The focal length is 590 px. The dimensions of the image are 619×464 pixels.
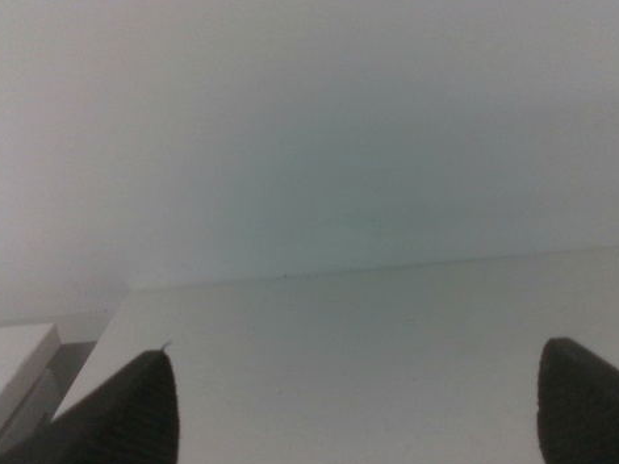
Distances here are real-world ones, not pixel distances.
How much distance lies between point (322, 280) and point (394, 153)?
0.526 ft

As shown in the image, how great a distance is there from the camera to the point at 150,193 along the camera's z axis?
2.077ft

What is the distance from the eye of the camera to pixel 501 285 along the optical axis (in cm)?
59.5

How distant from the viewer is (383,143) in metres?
0.611

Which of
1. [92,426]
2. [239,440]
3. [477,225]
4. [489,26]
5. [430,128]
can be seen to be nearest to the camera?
[92,426]

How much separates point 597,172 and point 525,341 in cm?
23.4

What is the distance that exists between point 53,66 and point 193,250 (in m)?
0.225

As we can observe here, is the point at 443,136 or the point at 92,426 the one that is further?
the point at 443,136

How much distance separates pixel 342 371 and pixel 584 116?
1.190 feet

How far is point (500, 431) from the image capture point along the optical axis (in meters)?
0.400

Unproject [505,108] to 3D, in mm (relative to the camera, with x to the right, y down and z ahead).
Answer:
(199, -126, 596)

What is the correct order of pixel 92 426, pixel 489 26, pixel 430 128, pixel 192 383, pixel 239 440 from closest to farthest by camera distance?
pixel 92 426 < pixel 239 440 < pixel 192 383 < pixel 489 26 < pixel 430 128

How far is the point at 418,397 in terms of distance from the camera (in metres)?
0.445

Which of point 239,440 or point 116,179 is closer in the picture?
point 239,440

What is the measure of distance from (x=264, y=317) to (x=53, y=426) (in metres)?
0.506

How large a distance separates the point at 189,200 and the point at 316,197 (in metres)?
0.133

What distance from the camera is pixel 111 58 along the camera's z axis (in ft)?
1.906

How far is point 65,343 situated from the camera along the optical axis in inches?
27.30

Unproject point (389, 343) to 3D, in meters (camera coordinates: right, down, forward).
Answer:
(0.071, 0.099, 0.519)

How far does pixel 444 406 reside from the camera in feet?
1.416

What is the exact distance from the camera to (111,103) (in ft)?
1.959

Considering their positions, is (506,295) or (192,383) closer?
(192,383)

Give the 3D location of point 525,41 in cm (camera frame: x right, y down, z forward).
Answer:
(21.0, -18.6, 57.1)
